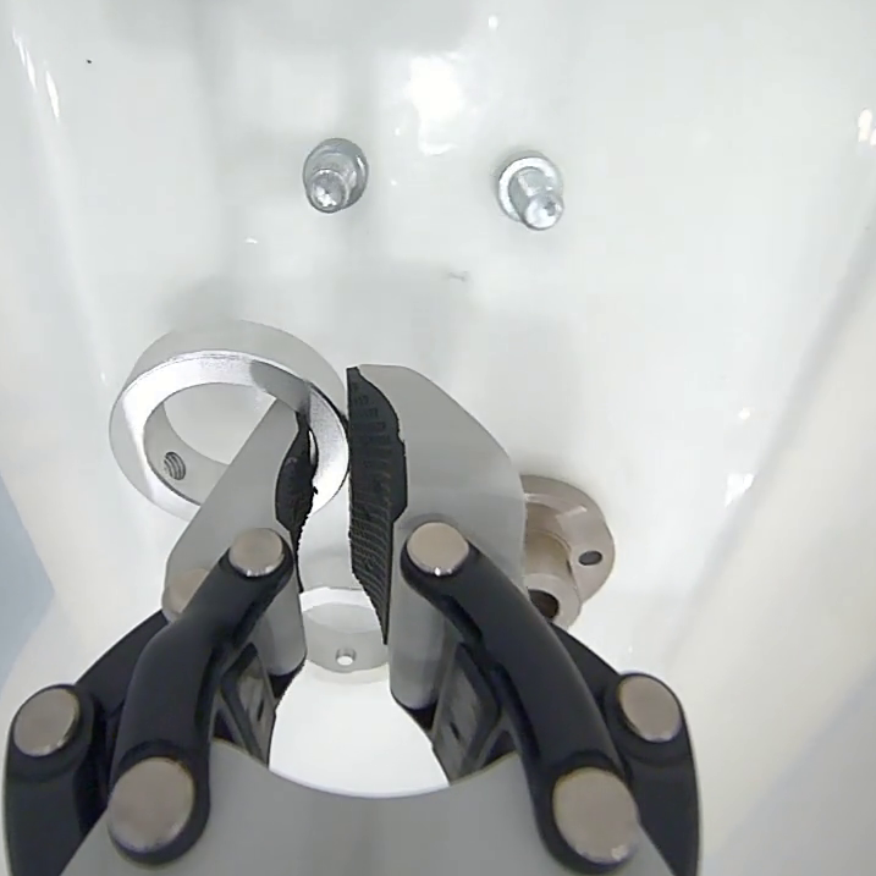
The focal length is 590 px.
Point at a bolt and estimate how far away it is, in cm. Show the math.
Pixel: (337, 167)
Opposite edges: (321, 143), (348, 206)
Apparent span = √((348 - 321)² + (206 - 143)²) = 69 px
Real span ≈ 1.3 cm
Distance from the camera = focal length × real span / apparent span = 590 × 1.3 / 69 = 11.1 cm
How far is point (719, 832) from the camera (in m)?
0.281
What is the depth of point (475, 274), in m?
0.130
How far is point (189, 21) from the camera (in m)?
0.106
